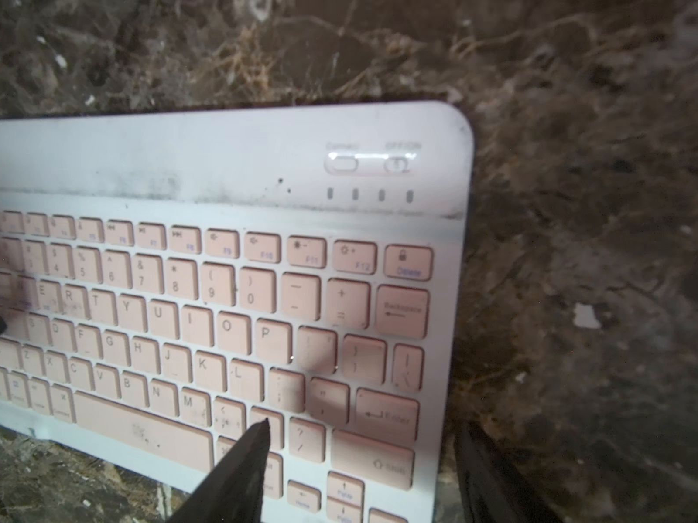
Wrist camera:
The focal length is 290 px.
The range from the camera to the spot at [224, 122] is 103 millimetres.
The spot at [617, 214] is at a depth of 73 millimetres.
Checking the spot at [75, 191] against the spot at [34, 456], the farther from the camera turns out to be the spot at [34, 456].
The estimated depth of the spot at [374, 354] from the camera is 92 millimetres.
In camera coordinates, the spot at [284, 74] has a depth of 95 millimetres.
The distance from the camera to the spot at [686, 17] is 64 millimetres.
